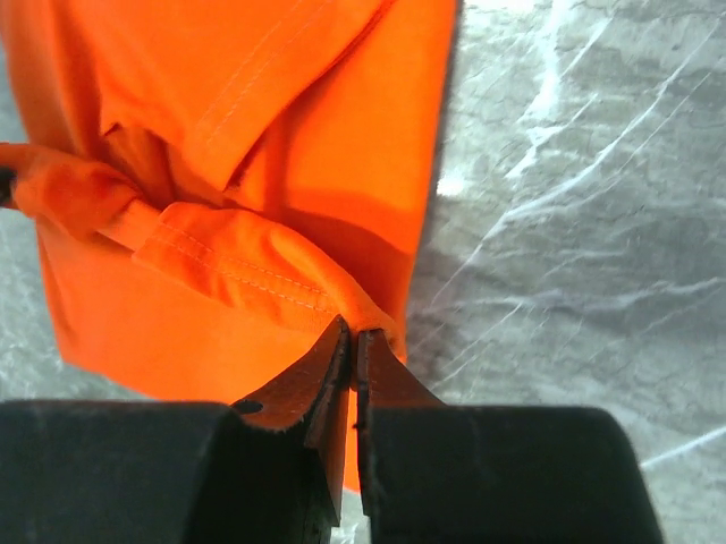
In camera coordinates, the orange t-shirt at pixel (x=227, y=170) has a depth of 17 cm.
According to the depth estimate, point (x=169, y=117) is 17 cm from the camera.
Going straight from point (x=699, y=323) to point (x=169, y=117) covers 20 cm.
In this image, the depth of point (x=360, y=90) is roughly 15 cm.
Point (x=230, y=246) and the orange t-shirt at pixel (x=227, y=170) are 3 cm apart.
